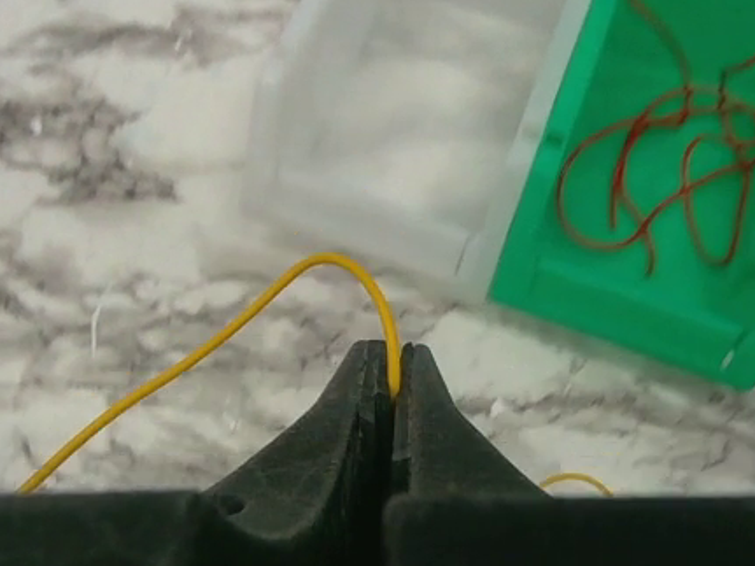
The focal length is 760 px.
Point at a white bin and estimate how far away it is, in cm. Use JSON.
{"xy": [412, 74], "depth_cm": 41.1}
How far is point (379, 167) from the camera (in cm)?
39.1
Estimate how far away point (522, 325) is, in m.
0.364
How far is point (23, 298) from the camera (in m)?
0.364
